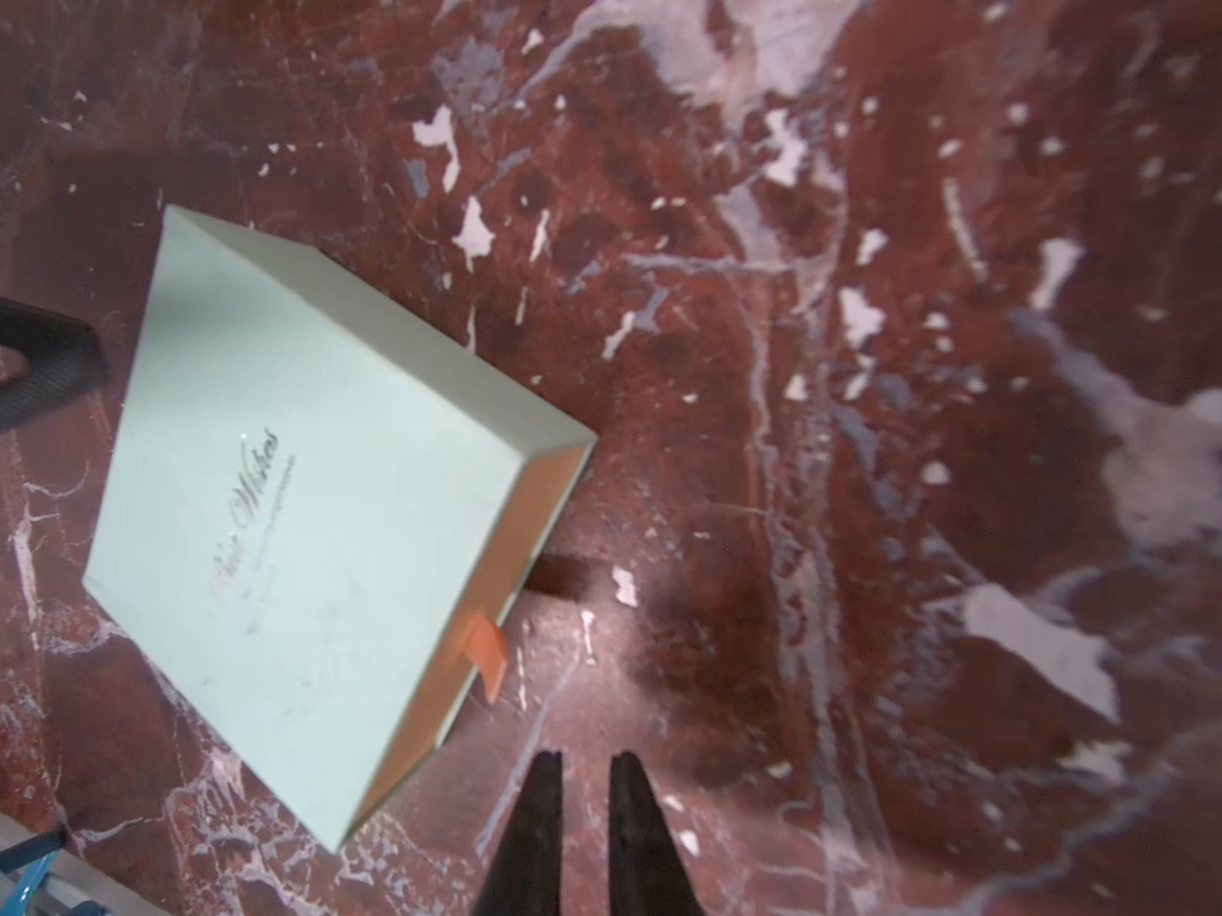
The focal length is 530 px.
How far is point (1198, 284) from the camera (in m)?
0.08
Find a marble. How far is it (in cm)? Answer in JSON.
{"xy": [919, 269], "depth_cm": 9.2}
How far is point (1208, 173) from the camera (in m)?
0.08
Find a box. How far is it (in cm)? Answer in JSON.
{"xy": [339, 484], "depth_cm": 9.9}
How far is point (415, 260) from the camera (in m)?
0.13
